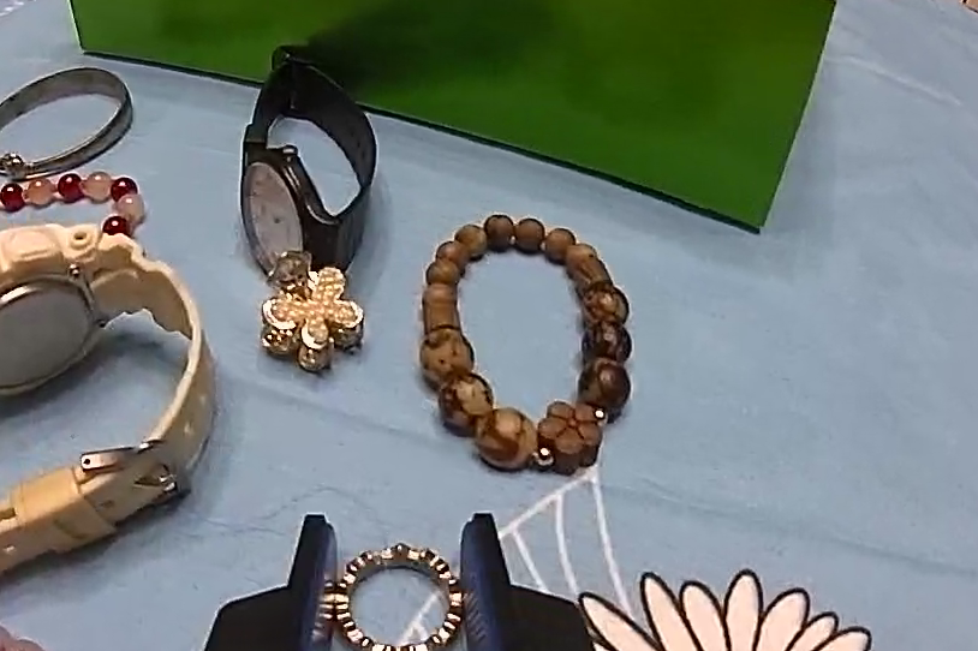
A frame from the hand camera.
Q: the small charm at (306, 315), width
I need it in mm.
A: 21 millimetres
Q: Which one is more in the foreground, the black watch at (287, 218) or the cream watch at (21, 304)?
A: the cream watch
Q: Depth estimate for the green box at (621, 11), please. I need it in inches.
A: 6.7 inches
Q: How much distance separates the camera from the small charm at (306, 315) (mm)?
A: 157 millimetres
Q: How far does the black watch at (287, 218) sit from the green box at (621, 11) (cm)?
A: 10.1 centimetres
